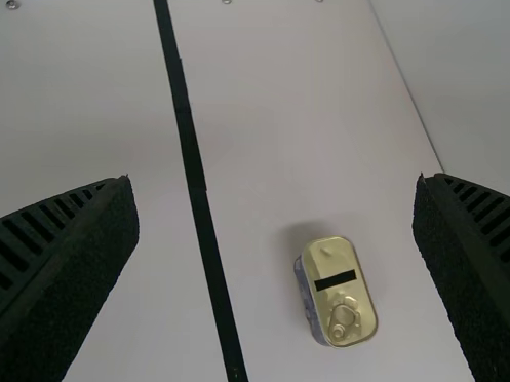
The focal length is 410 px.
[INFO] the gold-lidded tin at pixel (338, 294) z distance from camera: 38 centimetres
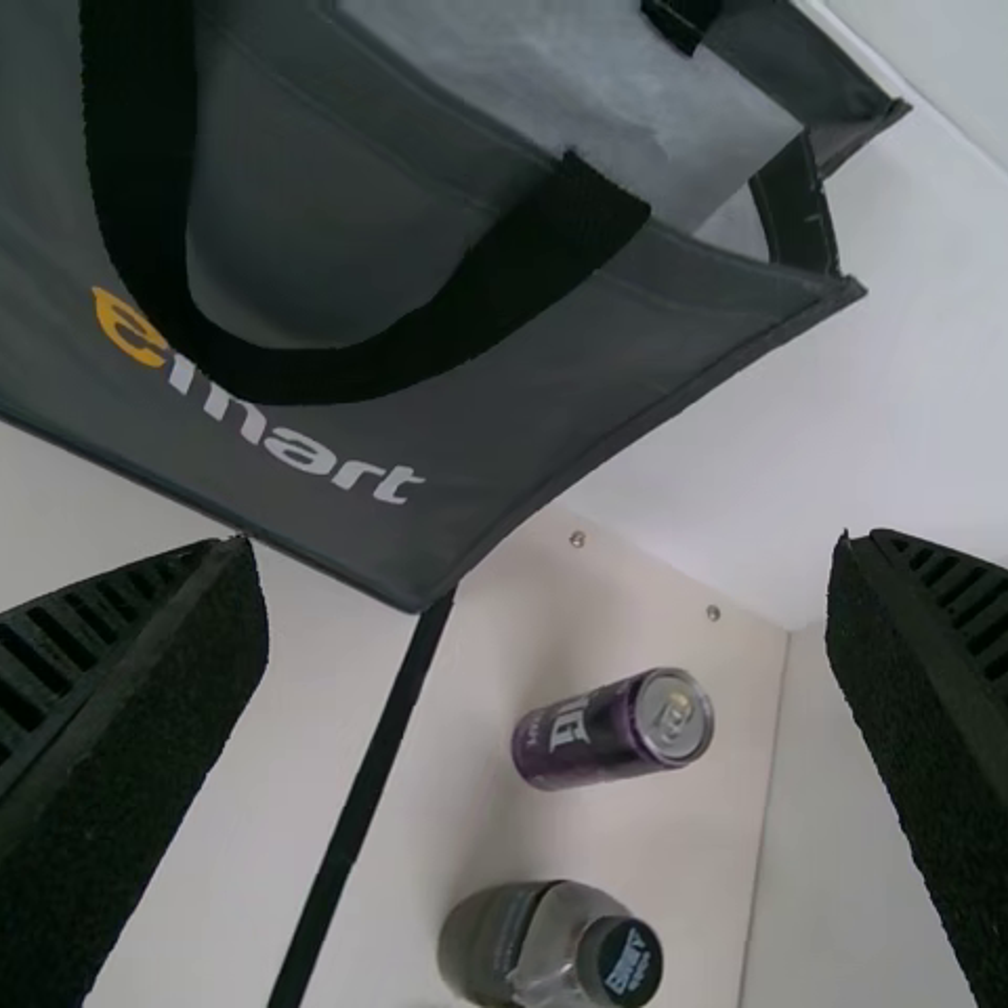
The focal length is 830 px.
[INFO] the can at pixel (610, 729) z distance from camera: 47 centimetres
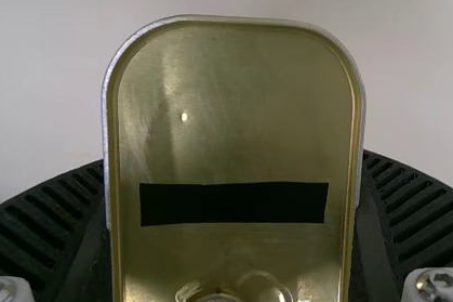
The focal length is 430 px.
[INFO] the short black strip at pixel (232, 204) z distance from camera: 9 centimetres
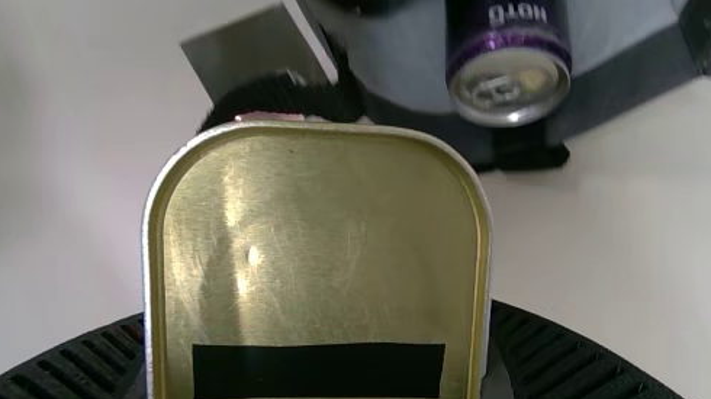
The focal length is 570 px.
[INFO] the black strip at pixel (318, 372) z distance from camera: 9 centimetres
